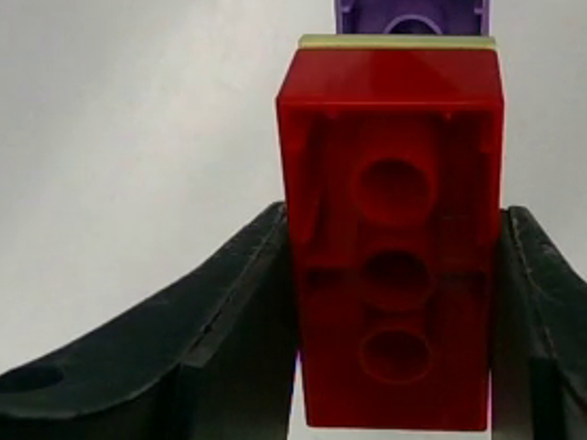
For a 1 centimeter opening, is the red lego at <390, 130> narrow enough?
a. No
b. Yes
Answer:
a. No
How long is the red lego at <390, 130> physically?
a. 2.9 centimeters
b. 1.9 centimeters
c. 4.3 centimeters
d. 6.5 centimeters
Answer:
d. 6.5 centimeters
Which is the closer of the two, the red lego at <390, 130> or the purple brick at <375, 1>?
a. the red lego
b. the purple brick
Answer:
a. the red lego
